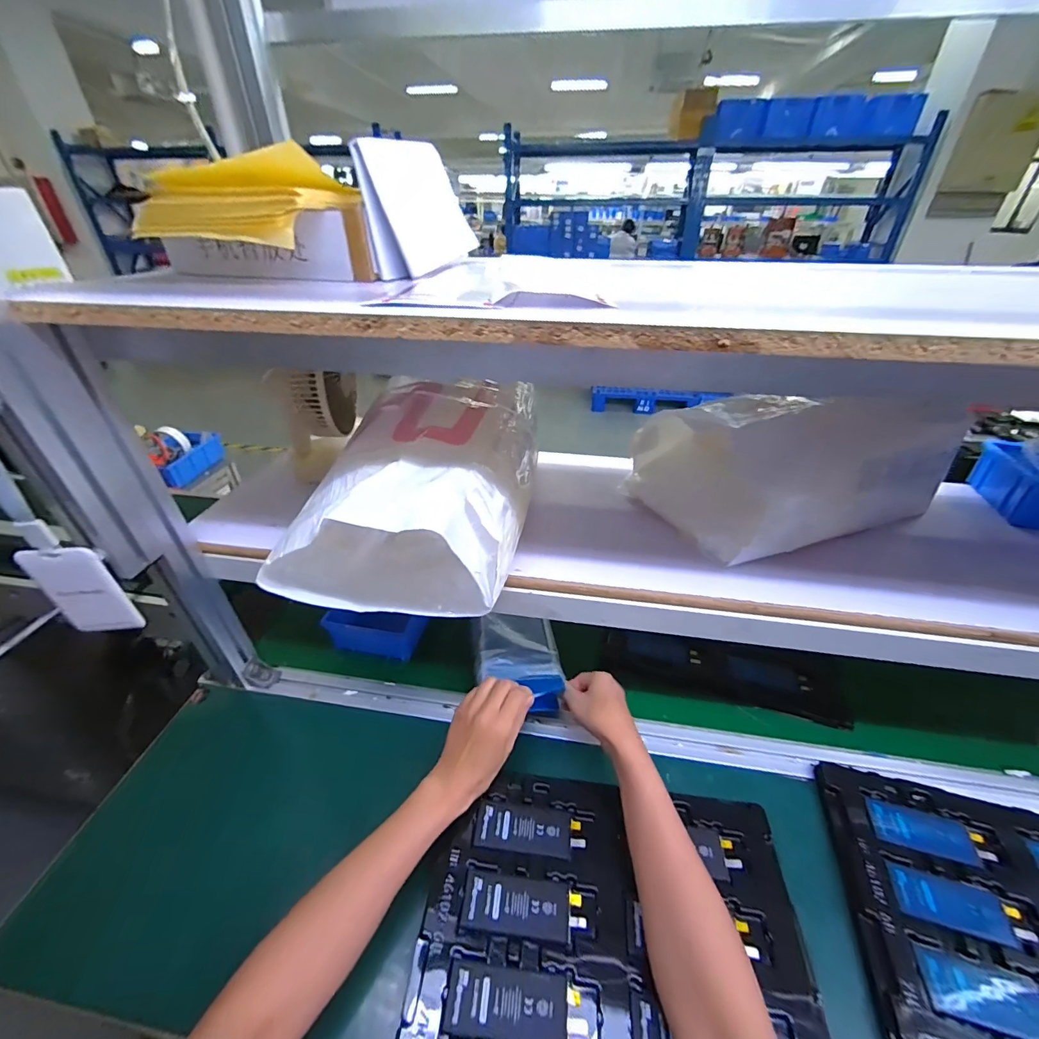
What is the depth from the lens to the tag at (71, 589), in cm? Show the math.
Edges: (16, 552), (145, 626)
Actual size across the view ≈ 14.9 cm
Size in pixels = √((145 - 16)² + (626 - 552)²) = 149 px
Focal length ≈ 440 px
Depth = focal length × actual size / size in pixels = 440 × 14.9 / 149 = 44.0 cm
